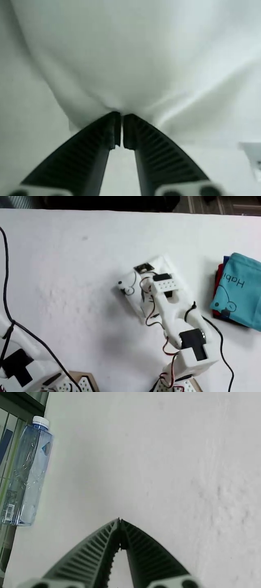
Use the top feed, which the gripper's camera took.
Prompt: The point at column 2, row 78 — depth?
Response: The point at column 2, row 78 sits about 12.8 cm away.

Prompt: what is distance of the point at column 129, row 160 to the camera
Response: Roughly 15.4 cm.

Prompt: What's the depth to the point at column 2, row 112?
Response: 14.1 cm.

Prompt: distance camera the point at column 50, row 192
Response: It's about 7.6 cm away.

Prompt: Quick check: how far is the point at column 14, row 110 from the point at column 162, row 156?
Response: 9.3 cm or so.

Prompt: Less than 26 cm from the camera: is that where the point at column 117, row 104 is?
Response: Yep

